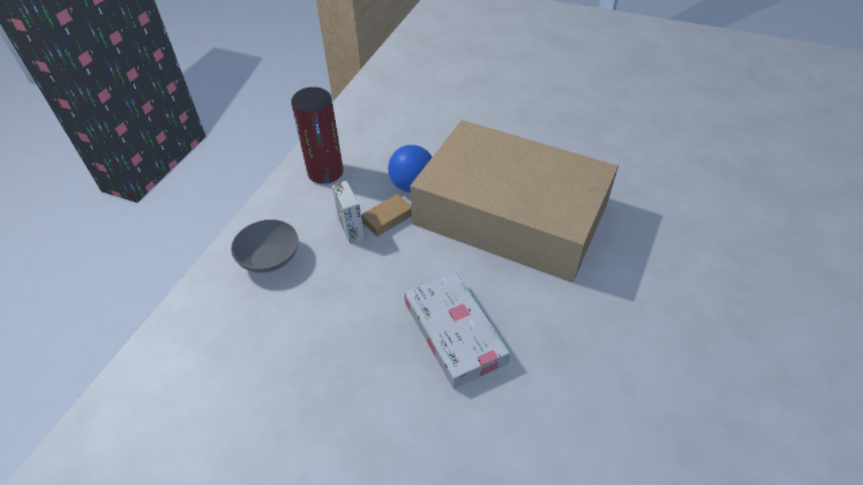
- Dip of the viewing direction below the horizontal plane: 48°
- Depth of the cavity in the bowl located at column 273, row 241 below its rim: 2.6 cm
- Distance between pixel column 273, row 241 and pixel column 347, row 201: 12.1 cm
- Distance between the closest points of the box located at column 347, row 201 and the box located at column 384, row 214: 0.7 cm
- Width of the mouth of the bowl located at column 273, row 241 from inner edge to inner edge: 8.1 cm
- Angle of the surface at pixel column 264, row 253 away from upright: 89°
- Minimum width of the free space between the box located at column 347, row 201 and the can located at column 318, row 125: 7.2 cm
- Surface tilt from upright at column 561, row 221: 90°
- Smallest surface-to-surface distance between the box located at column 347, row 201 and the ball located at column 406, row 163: 6.7 cm
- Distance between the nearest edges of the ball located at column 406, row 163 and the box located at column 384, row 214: 0.9 cm
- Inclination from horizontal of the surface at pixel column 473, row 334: 0°
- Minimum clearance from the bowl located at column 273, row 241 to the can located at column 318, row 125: 10.4 cm
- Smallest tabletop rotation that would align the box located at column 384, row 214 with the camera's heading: 51°
